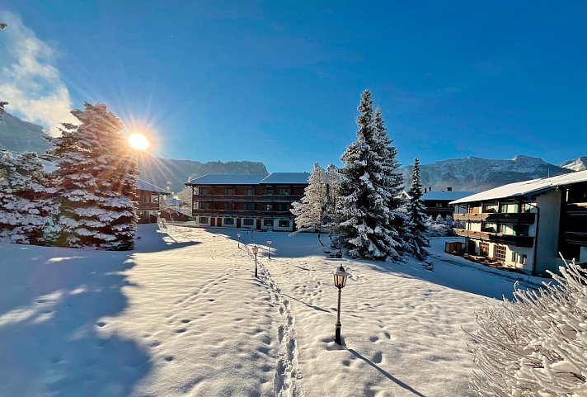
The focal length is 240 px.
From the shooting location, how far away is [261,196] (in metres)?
40.0

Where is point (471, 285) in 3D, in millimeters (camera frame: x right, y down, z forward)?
(12994, 6362, 17188)

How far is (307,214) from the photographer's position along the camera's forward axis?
22.3m

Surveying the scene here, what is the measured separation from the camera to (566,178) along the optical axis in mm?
19625

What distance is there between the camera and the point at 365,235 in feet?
55.7

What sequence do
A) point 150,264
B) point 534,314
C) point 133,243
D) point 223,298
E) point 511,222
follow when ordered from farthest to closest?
point 511,222
point 133,243
point 150,264
point 223,298
point 534,314

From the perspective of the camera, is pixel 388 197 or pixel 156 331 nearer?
pixel 156 331

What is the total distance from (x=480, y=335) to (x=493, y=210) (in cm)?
3083

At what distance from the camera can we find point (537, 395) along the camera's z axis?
82.8 inches

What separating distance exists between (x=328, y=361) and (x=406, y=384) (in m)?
1.51

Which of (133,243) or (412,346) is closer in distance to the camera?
(412,346)

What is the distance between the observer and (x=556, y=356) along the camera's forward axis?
2.22m

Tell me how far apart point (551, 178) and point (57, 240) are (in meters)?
40.1

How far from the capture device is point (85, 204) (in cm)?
1600

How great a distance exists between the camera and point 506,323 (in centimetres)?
296

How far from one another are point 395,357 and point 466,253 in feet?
98.4

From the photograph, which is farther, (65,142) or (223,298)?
(65,142)

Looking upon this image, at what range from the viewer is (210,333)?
550cm

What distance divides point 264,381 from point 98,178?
18.3 metres

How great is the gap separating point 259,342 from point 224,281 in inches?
183

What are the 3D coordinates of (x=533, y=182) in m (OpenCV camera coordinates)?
(23.83, -1.55, 23.41)

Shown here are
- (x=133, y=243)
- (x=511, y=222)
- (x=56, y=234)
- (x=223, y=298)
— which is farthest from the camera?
(x=511, y=222)

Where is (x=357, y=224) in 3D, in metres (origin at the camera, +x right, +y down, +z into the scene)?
(4.78, 1.97, 17.66)
